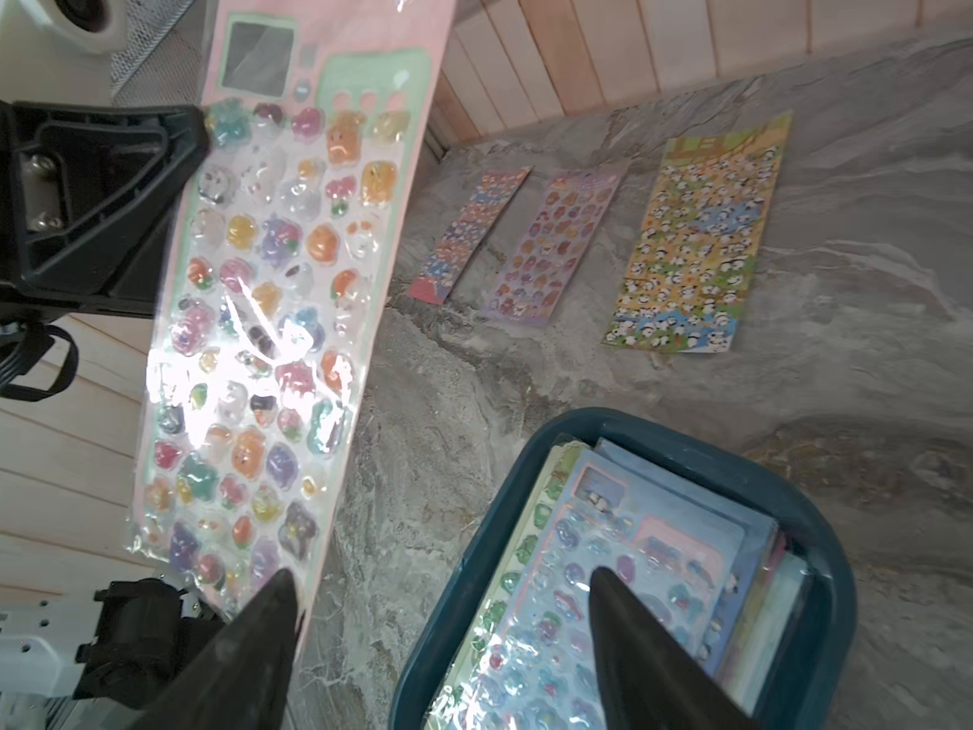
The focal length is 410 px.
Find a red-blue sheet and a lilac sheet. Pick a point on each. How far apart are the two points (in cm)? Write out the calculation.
Red-blue sheet: at (469, 233), depth ≈ 58.5 cm
Lilac sheet: at (559, 243), depth ≈ 45.5 cm
Difference in the image plane ≈ 10.5 cm
Depth difference = 58.5 − 45.5 = 13.0 cm
Distance = √(difference in the image plane² + depth difference²) = √(10.5² + 13.0²) = 16.7 cm
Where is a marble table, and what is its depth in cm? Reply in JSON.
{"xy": [896, 285], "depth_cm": 24.7}
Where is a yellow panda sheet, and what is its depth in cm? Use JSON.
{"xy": [700, 246], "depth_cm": 34.3}
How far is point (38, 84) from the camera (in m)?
0.152
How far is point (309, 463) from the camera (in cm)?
12.5
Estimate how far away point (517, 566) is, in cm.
25.6
